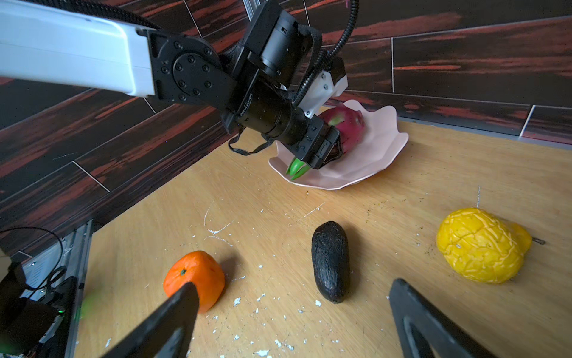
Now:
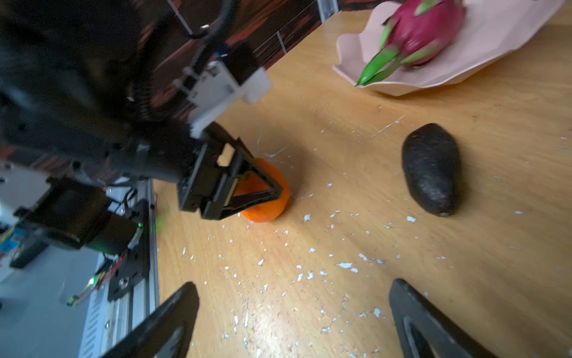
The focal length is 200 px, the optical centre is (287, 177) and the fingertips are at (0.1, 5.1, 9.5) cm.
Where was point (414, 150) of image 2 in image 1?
[315, 245]
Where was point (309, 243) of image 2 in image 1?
[235, 329]
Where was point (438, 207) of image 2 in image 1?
[329, 297]
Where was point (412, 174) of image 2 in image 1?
[314, 265]
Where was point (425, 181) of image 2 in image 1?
[321, 273]
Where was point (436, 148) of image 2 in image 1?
[329, 245]
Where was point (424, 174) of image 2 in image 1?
[320, 268]
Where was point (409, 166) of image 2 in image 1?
[313, 258]
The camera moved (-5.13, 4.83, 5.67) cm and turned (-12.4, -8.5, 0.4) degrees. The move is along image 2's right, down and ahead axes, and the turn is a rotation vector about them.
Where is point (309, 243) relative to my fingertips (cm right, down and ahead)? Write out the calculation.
Same point in image 1: (235, 329)
Lens distortion: small
Without the rotation = (235, 329) rotated by (12.4, 8.5, -0.4) degrees = (271, 267)
Parallax in x = 271 - 309 = -38 px
Pixels from centre = 271 - 287 = -16 px
Depth = (focal length * move right - pixels from centre * move ahead) / parallax = (200 * (-5.13) - (-16) * 5.67) / (-38) = (-1026 - (-90.72)) / (-38) = -935.28 / (-38) = 24.6 cm
Right of the camera: about 2.8 cm
Down from the camera: about 7.5 cm
From the fingertips = (right, down, depth) - fingertips = (2.8, 7.5, 24.6) - (0.1, 5.1, 9.5) = (2.7, 2.4, 15.1) cm
Would the fingertips close on that exact spot? no
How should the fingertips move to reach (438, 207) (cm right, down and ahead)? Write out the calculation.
Same point in image 1: (329, 297)
Lens distortion: small
Without the rotation = (329, 297) rotated by (12.4, 8.5, -0.4) degrees = (356, 247)
Parallax in x = 356 - 438 = -82 px
Pixels from centre = 356 - 287 = 69 px
Depth = (focal length * move right - pixels from centre * move ahead) / parallax = (200 * (-5.13) - 69 * 5.67) / (-82) = (-1026 - 391.23) / (-82) = -1417.23 / (-82) = 17.3 cm
Right of the camera: about 13.1 cm
Down from the camera: about 2.4 cm
From the fingertips = (right, down, depth) - fingertips = (13.1, 2.4, 17.3) - (0.1, 5.1, 9.5) = (13.0, -2.7, 7.8) cm
Would the fingertips close on that exact spot? no
